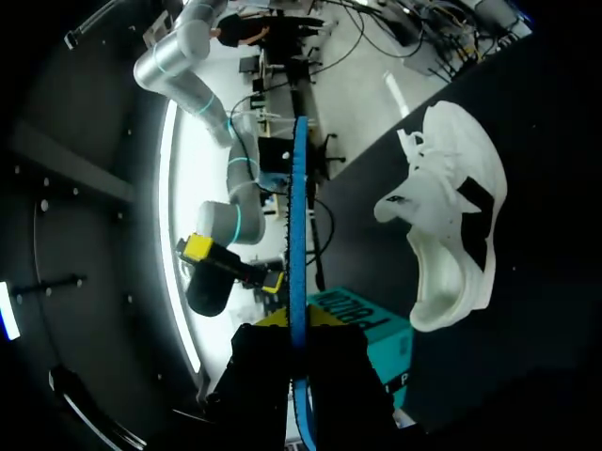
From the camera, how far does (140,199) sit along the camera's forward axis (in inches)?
95.32

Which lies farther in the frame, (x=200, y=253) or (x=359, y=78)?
(x=359, y=78)

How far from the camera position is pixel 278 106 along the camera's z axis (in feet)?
10.73

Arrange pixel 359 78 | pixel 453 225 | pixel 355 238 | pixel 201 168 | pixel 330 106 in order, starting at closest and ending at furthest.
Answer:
1. pixel 453 225
2. pixel 355 238
3. pixel 359 78
4. pixel 330 106
5. pixel 201 168

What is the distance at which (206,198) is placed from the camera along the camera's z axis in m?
2.98

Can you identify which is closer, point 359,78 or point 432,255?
point 432,255

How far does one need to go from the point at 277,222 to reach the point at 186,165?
1911 mm

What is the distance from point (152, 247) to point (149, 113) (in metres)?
2.56

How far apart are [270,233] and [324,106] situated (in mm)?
2082

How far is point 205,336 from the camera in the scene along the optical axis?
285.8 centimetres

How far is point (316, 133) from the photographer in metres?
2.80

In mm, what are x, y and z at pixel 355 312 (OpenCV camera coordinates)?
(137, 210, 465)

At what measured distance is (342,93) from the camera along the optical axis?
5.953 ft

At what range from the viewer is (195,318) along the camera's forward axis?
284.0cm

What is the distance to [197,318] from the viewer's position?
2.85 metres

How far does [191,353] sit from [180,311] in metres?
0.73

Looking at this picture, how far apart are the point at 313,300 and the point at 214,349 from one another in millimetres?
3388

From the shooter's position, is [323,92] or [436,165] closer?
[436,165]

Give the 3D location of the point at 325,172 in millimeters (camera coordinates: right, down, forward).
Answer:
(325, -768, 2534)

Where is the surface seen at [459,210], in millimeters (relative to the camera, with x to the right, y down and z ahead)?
(160, -20, 154)

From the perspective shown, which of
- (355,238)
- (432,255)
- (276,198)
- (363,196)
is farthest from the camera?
(276,198)

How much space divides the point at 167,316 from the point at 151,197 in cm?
194.8

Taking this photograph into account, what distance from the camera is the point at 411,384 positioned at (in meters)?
0.31
